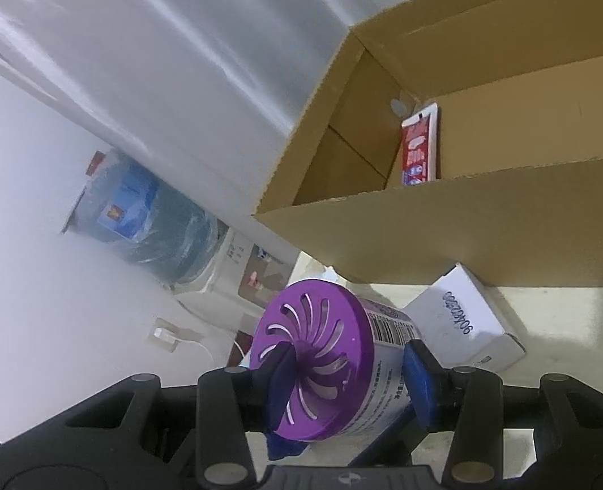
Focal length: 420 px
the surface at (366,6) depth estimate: 434 millimetres.
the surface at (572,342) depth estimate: 187 millimetres.
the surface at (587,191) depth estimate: 130 millimetres.
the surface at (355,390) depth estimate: 122 millimetres.
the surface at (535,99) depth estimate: 286 millimetres.
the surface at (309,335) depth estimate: 144 millimetres.
